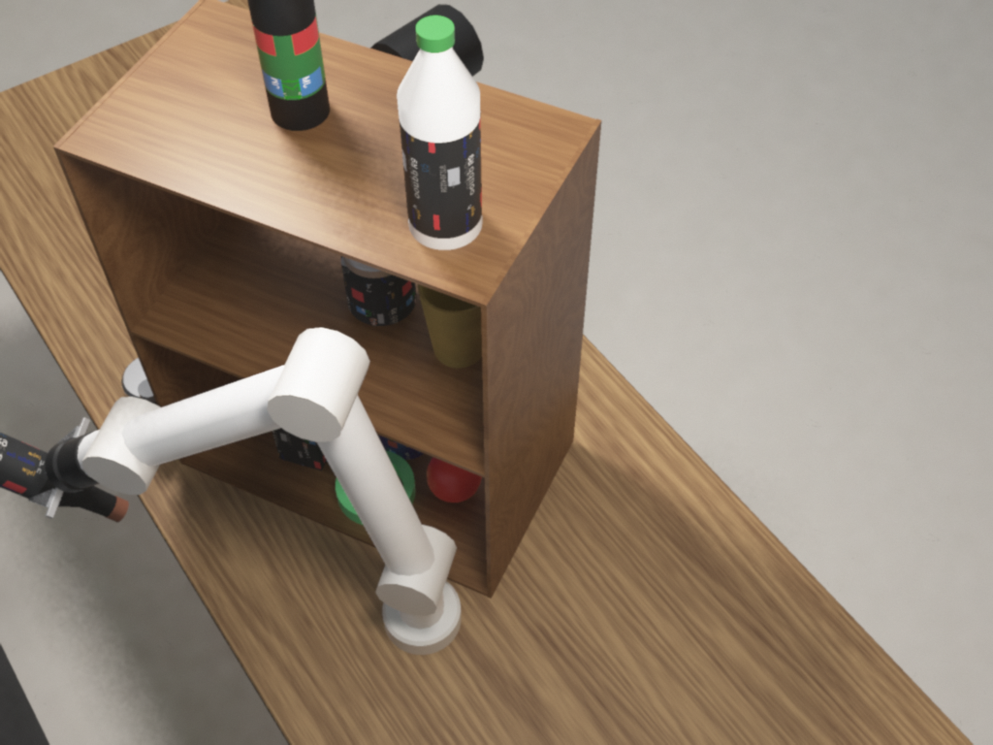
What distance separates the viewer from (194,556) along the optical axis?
5.136 feet

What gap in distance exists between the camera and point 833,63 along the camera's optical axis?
3.422 metres

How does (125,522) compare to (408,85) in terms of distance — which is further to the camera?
(125,522)

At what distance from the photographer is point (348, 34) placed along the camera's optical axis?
350.7 cm

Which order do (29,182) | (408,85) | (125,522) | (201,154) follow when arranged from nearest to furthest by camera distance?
(408,85), (201,154), (29,182), (125,522)

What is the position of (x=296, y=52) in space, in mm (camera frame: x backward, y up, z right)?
(-1118, 297, -186)

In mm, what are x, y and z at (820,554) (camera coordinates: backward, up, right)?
(-2496, -378, 674)

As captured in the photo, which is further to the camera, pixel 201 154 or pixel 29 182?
pixel 29 182

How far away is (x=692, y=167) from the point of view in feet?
10.416

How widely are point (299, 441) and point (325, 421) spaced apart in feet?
1.617

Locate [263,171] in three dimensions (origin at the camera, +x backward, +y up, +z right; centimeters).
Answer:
(-115.9, 19.4, -22.5)

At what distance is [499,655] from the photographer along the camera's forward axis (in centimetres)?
148.3

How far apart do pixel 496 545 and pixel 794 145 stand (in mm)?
2110

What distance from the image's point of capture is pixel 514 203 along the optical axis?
1.132 metres

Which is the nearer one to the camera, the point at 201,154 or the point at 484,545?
the point at 201,154

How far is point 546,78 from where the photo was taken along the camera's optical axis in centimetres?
338.9

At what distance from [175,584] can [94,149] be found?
1463 millimetres

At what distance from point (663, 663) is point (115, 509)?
2.346 ft

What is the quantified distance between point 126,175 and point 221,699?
4.683 ft

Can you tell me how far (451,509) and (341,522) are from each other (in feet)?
0.478

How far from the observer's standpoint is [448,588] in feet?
4.916

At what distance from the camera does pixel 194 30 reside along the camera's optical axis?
1286 millimetres

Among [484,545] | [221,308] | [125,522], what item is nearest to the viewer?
[221,308]
